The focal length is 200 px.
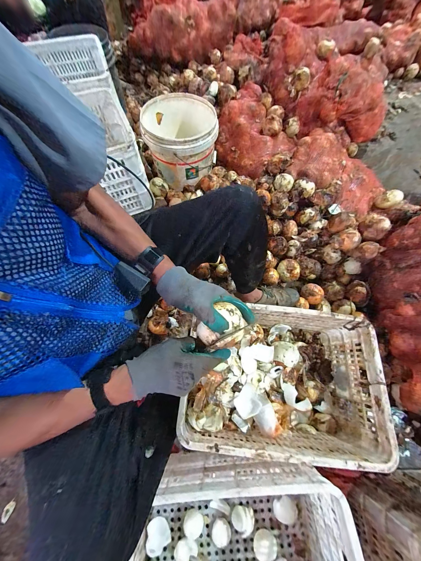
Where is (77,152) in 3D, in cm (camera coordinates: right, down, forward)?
(-17.1, -16.3, 25.3)

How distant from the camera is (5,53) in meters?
0.178

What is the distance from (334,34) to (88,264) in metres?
2.057

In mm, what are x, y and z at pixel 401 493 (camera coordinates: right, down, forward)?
(552, 615, 572)

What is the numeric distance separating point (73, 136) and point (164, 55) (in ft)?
5.561

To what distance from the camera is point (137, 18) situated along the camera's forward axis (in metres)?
1.525

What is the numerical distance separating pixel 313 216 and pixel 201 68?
1213 mm

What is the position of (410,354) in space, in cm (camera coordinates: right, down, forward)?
(72.4, 26.6, 71.5)

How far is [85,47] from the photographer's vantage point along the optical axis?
83.3cm

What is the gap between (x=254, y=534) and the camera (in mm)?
589

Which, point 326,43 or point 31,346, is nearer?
point 31,346

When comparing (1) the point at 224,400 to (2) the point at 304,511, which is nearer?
(1) the point at 224,400

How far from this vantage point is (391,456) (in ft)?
1.514

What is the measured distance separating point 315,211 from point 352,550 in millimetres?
986

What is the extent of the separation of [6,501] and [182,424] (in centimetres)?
71.9

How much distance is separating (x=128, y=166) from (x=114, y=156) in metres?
0.054

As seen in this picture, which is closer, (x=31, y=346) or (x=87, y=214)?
(x=31, y=346)

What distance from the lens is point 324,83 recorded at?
102.7 centimetres

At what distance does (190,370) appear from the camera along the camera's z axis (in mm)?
329

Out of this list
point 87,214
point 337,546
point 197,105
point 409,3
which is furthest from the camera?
point 409,3

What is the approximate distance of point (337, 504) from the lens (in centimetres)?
42.0

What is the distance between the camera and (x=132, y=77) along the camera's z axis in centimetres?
140.9

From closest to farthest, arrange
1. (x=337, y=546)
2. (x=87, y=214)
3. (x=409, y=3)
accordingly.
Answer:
(x=87, y=214) < (x=337, y=546) < (x=409, y=3)
